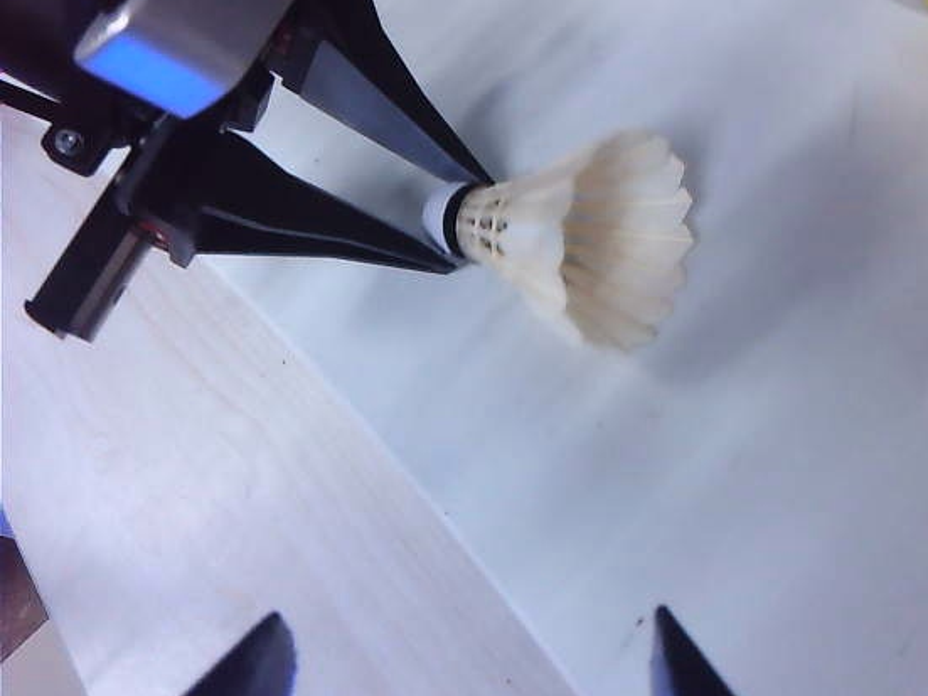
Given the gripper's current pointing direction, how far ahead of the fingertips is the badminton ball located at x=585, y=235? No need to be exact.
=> Roughly 0.15 m
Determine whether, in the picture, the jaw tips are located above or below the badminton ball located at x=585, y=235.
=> Below
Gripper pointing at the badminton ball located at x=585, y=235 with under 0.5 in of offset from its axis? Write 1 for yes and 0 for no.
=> 0
